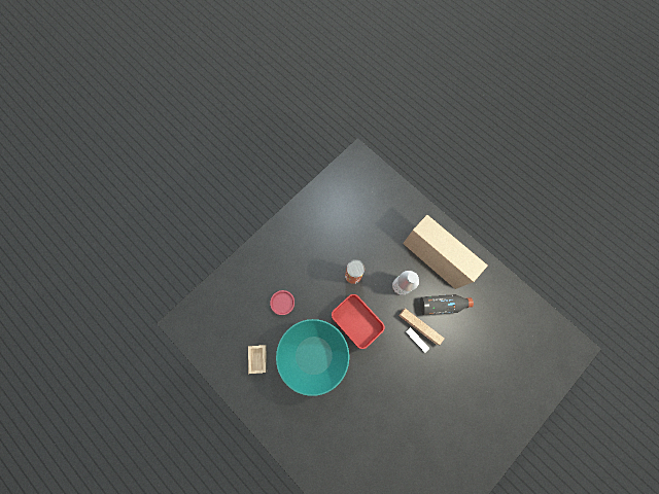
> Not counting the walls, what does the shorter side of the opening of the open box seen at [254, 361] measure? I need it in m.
0.036 m.
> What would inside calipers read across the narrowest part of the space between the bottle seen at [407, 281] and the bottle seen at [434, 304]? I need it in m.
0.038 m.
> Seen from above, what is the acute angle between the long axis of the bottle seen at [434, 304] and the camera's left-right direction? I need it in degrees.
4 deg.
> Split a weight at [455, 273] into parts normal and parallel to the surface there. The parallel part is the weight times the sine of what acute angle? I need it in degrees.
89 deg.
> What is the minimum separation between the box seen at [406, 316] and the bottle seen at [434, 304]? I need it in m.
0.019 m.
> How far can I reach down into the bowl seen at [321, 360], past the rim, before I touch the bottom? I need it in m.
0.072 m.
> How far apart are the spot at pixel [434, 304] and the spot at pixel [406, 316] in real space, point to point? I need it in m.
0.093 m.
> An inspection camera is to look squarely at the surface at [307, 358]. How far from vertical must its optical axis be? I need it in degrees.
0 deg.
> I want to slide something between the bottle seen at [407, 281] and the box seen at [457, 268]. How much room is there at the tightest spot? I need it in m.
0.084 m.
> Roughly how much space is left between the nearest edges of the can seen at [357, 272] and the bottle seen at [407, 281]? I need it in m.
0.104 m.
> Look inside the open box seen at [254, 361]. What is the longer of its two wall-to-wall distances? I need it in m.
0.065 m.
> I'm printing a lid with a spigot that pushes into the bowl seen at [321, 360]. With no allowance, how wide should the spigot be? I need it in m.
0.207 m.
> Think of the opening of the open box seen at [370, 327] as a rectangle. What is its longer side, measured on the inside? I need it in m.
0.142 m.
